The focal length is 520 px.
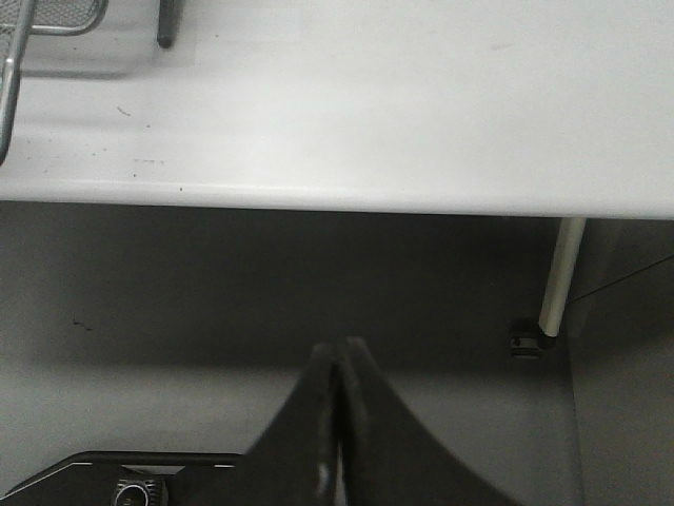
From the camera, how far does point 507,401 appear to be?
1.047m

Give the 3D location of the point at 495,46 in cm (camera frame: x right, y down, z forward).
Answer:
(11.9, -14.3, 38.6)

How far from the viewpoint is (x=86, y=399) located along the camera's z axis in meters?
1.078

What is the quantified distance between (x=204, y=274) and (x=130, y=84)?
80.2 cm

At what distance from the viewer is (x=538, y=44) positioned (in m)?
0.387

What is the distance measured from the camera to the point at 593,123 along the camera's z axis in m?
0.367

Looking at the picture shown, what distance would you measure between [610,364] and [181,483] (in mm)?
747

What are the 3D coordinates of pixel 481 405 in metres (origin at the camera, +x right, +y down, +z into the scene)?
(0.298, 0.330, 1.048)

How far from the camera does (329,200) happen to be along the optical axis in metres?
0.349

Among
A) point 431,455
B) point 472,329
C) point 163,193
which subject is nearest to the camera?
point 431,455

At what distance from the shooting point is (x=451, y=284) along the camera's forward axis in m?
1.118

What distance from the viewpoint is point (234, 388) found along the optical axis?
107.6 centimetres

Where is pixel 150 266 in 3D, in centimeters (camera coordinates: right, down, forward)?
(-40.5, 5.6, 114.7)

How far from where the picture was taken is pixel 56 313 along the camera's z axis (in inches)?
44.58

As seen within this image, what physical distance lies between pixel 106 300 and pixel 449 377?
2.456 feet

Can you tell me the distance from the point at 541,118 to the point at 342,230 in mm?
778

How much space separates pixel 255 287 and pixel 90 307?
0.361 meters

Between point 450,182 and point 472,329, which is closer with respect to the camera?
point 450,182

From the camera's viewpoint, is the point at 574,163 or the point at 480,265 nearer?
the point at 574,163

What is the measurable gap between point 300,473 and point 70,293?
122.2 cm

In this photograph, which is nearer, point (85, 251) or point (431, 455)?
point (431, 455)

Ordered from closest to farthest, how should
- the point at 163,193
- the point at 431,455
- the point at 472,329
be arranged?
the point at 431,455
the point at 163,193
the point at 472,329

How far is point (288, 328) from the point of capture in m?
1.105
